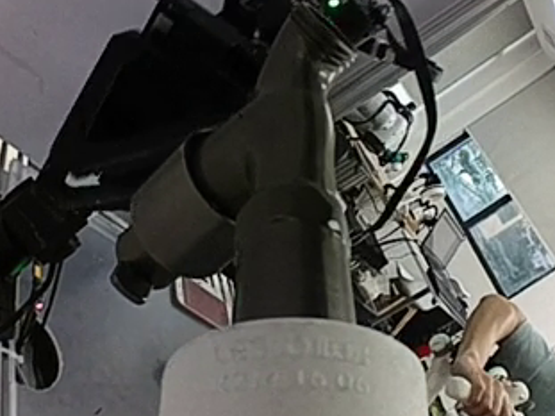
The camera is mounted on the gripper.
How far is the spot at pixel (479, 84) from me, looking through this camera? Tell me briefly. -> Around 581.9 cm.
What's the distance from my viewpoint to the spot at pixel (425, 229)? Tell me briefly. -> 294.6 cm, roughly.
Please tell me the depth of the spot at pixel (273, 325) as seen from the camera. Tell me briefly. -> Looks like 7.0 cm.
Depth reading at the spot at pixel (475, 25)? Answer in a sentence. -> I'd estimate 76.9 cm.
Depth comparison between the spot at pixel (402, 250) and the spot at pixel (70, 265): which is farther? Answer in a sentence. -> I think the spot at pixel (402, 250).
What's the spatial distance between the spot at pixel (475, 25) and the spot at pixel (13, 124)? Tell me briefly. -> Best guess: 63.6 cm.
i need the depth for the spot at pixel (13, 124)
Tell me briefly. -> 74.8 cm or so.
